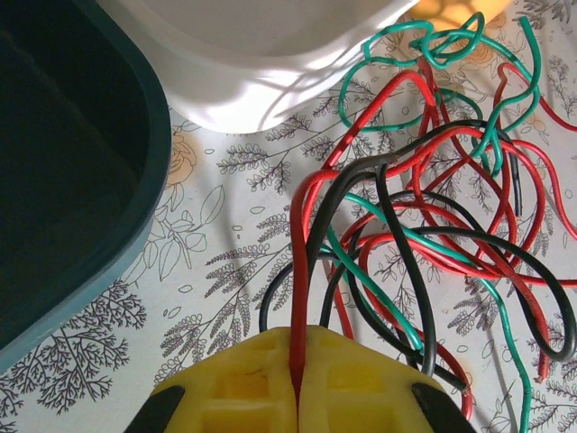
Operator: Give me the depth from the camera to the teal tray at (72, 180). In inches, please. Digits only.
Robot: 5.7
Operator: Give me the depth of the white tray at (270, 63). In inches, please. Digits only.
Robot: 4.4
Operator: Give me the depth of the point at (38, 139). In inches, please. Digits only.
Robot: 5.8
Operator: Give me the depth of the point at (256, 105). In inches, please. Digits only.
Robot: 5.6
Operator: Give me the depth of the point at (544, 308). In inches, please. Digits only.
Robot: 7.4
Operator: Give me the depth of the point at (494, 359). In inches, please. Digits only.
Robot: 6.8
